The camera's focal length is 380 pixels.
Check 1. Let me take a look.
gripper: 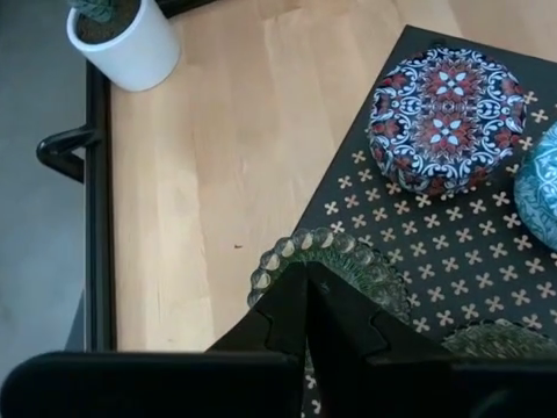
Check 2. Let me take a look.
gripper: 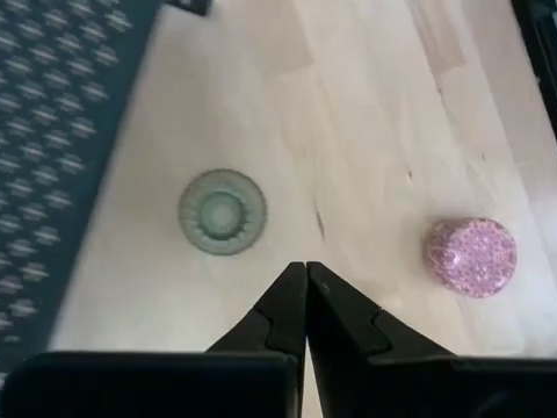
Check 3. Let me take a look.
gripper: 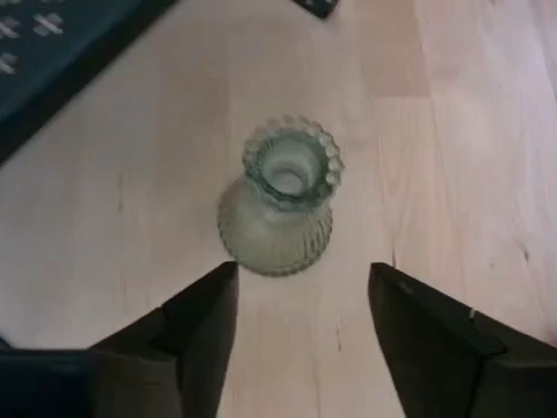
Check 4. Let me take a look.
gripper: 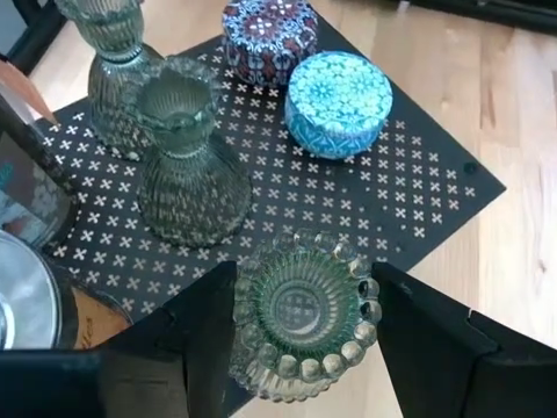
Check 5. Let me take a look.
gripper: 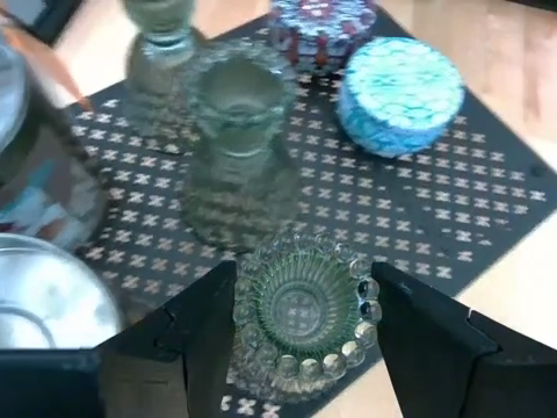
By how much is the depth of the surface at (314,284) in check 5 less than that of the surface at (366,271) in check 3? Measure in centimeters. 12.1
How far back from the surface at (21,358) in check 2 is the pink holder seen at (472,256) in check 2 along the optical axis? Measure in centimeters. 14.9
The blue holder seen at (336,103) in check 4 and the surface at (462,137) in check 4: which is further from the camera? surface at (462,137) in check 4
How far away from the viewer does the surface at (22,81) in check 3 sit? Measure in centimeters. 9.4
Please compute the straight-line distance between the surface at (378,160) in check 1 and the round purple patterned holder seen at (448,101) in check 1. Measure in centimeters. 3.8
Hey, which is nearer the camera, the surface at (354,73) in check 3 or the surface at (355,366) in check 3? surface at (355,366) in check 3
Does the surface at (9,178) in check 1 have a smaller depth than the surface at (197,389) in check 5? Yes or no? no
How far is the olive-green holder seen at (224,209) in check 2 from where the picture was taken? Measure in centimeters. 29.9
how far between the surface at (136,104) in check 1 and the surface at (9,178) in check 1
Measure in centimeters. 148.7
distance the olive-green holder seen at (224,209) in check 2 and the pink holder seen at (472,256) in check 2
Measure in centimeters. 20.2
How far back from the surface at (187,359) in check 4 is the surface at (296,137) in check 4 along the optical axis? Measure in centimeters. 17.4
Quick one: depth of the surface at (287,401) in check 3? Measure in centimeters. 20.2
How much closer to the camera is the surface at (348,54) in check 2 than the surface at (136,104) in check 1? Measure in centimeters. 11.0
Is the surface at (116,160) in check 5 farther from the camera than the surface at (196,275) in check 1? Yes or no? no
